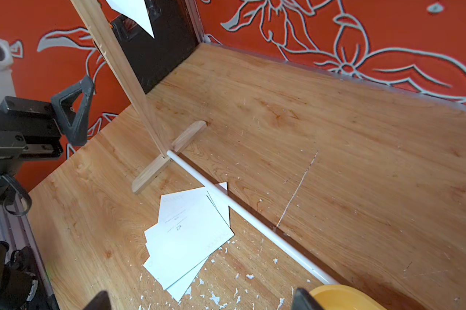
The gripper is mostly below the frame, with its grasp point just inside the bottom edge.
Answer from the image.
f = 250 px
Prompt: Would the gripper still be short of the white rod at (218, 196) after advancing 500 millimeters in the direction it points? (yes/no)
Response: No

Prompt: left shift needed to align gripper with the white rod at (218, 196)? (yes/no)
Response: No

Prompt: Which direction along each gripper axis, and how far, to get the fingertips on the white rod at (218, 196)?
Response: Right 27 millimeters, down 170 millimeters, forward 324 millimeters

